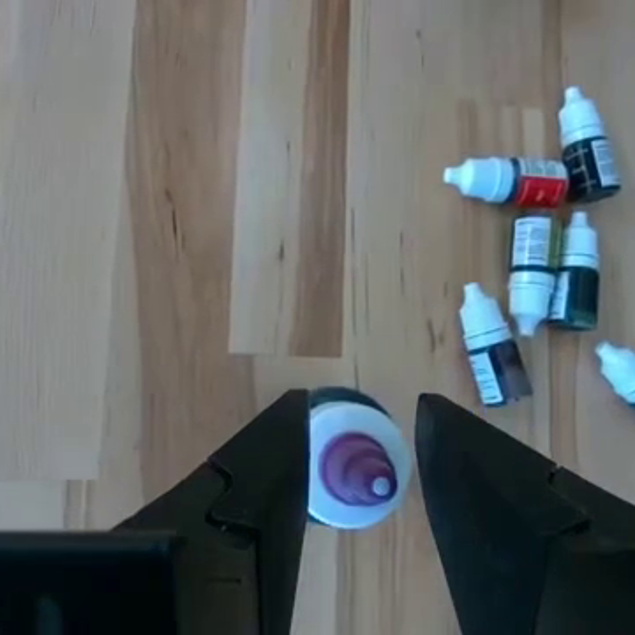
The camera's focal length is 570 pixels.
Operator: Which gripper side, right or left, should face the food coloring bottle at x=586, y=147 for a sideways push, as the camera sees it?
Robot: Right
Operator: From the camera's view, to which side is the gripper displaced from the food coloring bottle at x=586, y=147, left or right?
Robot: Left
